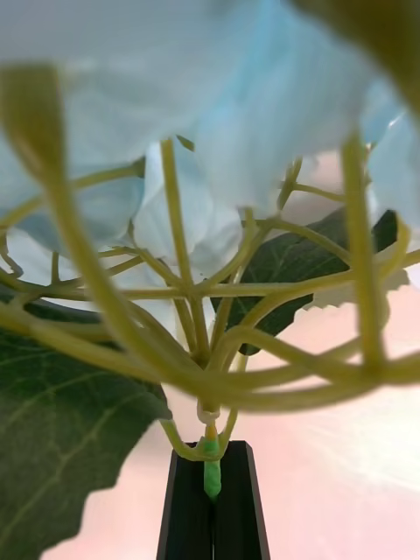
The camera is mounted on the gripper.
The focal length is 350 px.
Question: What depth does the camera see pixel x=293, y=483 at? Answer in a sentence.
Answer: It's 15.1 cm away.

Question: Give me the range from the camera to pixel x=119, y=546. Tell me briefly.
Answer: Depth: 16.5 cm.

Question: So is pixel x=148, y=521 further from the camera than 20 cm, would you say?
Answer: no

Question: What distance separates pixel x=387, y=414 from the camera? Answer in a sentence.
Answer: The camera is 14.1 cm from pixel x=387, y=414.

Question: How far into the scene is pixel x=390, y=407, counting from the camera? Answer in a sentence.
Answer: That's 14.0 cm.

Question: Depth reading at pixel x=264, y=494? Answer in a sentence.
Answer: That's 15.3 cm.

